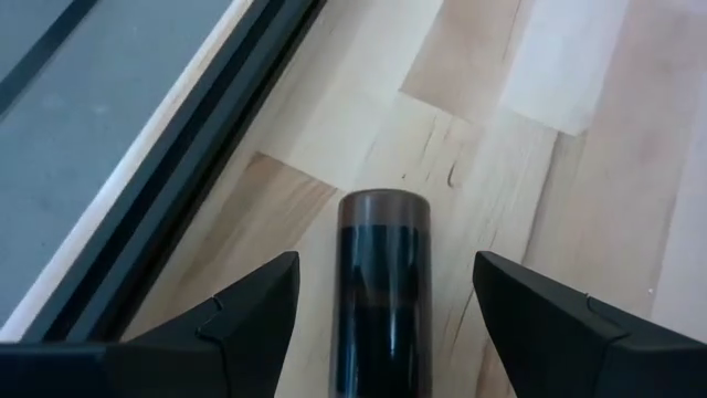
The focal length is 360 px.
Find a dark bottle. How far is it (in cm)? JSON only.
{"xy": [381, 358], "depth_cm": 10.4}
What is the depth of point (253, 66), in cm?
15.2
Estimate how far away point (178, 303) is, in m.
0.137
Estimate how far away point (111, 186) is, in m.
0.142
